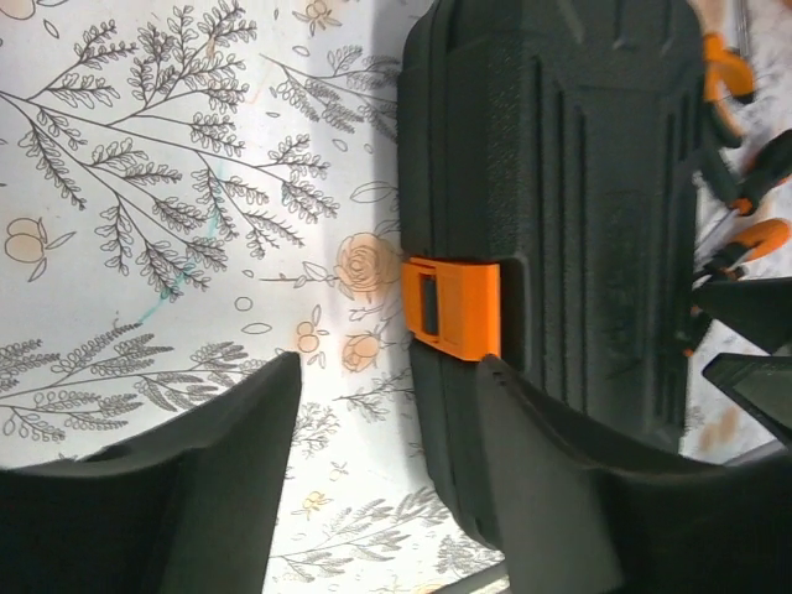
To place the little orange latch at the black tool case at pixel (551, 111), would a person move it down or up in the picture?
up
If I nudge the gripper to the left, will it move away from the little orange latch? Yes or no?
Yes
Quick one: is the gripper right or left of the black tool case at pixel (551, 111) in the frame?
left
